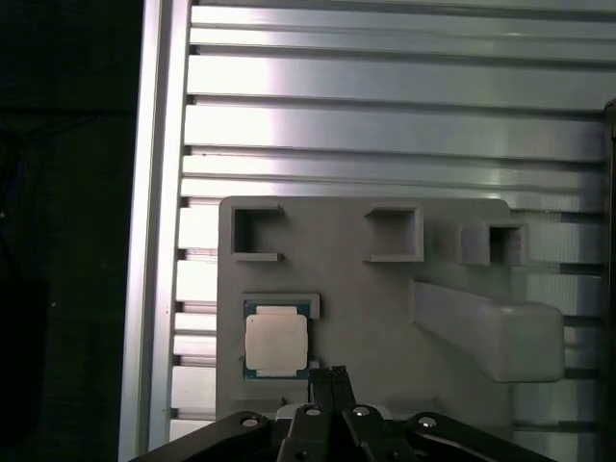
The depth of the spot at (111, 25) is 1.15 metres.
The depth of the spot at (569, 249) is 0.29 metres.
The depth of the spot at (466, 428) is 0.11 metres.
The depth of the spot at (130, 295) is 0.29 metres.
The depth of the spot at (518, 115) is 0.29 metres.
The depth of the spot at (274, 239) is 0.29 metres.
